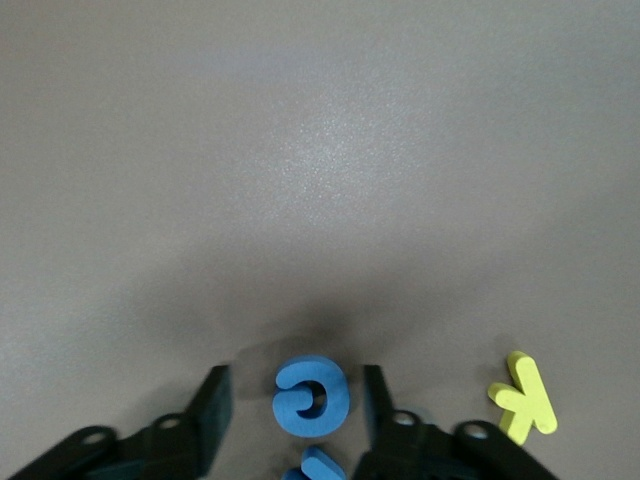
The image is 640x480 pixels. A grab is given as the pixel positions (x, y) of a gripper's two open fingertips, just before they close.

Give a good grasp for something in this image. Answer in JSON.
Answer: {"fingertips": [[247, 392], [376, 395]]}

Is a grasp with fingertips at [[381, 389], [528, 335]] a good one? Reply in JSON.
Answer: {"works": false, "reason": "slips"}

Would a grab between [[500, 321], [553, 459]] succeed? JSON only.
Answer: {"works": true}

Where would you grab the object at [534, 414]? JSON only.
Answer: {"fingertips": [[468, 416], [564, 375]]}

